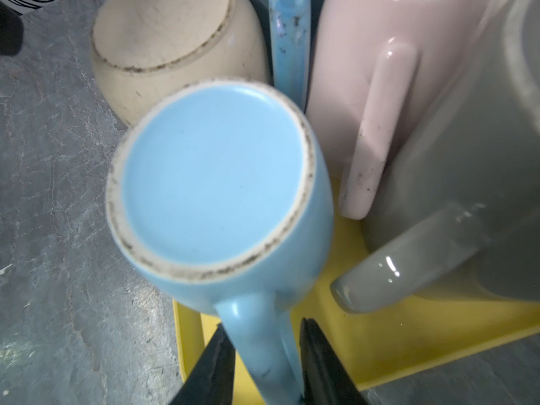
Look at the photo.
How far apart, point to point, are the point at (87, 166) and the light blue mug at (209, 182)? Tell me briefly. Looks like 0.204 m.
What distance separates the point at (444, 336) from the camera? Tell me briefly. The point at (444, 336) sits about 0.127 m away.
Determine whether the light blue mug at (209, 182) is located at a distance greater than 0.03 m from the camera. Yes
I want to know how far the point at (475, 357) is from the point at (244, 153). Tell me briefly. roughly 0.165 m
